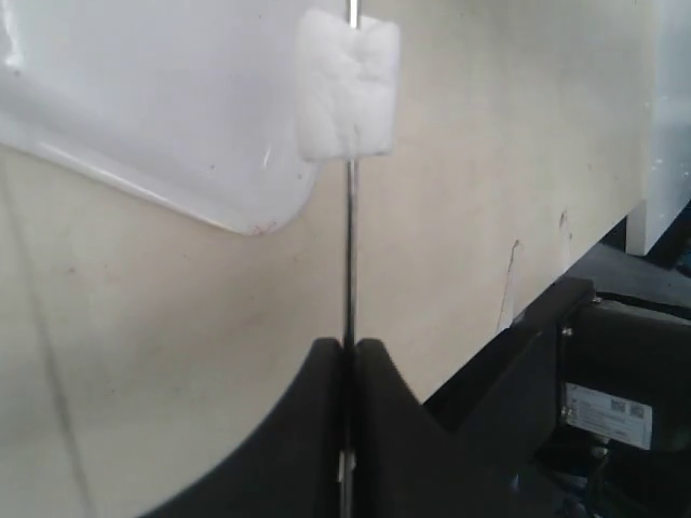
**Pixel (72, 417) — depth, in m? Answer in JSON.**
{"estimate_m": 0.15}

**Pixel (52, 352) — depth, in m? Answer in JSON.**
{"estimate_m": 0.15}

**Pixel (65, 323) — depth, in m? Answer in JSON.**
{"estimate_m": 0.15}

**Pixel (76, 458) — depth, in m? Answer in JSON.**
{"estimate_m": 0.15}

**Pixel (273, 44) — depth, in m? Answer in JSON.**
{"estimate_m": 0.20}

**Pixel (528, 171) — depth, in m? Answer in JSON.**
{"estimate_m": 0.40}

